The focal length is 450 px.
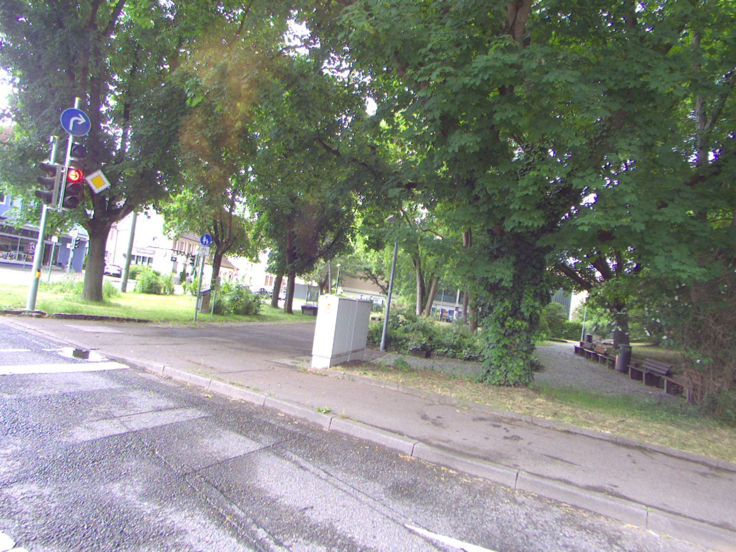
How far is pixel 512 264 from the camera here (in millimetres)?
7927

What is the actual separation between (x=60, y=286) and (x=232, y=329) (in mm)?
10895

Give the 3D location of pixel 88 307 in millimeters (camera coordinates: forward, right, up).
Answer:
(13760, -8597, -946)

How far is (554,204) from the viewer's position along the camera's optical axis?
27.3 ft

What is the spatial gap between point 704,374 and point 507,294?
362cm

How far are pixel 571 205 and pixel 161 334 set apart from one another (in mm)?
9503

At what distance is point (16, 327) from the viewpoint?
874cm

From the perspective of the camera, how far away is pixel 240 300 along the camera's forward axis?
21151 millimetres

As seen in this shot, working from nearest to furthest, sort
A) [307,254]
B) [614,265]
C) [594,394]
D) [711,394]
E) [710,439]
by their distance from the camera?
[710,439], [711,394], [594,394], [307,254], [614,265]

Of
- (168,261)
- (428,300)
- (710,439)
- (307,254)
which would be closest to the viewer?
(710,439)

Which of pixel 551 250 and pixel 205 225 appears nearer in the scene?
pixel 551 250

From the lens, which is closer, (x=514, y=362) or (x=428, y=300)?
(x=514, y=362)

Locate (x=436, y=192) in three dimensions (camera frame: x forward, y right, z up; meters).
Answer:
(7.93, 1.19, 1.39)

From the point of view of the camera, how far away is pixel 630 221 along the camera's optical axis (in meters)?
5.83

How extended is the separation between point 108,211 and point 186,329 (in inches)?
231

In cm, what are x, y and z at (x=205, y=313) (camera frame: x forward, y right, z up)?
(1560, -563, -128)

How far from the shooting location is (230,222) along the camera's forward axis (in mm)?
30359

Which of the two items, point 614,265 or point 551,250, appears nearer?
point 551,250

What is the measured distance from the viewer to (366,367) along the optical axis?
879cm

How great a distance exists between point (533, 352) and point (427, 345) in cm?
611

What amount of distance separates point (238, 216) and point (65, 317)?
2208cm

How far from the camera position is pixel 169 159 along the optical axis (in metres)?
14.8

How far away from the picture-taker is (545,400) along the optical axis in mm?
7663
